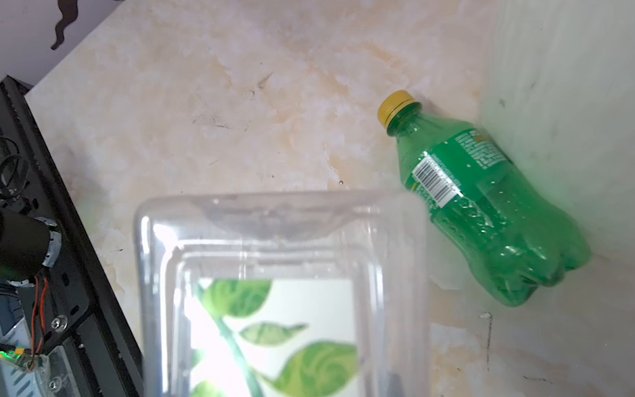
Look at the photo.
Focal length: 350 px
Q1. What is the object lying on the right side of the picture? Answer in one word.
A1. Bottle

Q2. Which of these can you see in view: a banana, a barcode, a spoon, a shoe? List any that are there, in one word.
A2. Barcode

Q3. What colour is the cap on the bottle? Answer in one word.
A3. Yellow

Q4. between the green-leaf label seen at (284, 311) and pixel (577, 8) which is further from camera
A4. Looks like pixel (577, 8).

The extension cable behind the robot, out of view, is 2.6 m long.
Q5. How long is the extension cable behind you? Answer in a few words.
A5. 2.6 m long

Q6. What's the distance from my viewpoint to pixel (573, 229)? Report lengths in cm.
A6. 21.5 centimetres, roughly.

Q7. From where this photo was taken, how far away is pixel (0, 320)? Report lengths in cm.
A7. It's 34.2 centimetres away.

